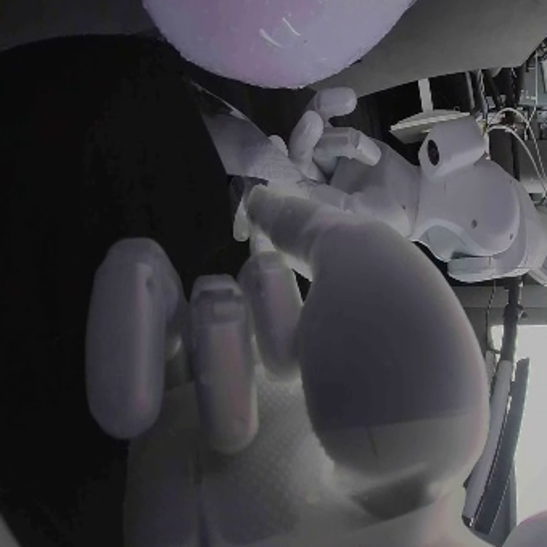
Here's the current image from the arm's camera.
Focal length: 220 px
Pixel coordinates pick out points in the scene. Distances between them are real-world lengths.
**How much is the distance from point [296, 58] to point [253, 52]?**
2.2 cm

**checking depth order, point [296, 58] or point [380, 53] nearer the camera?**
point [296, 58]

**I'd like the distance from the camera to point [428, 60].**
31.5 cm

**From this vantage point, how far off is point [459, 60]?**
28.3 cm

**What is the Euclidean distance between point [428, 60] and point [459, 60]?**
8.7 cm

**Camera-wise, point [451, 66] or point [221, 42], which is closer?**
point [221, 42]

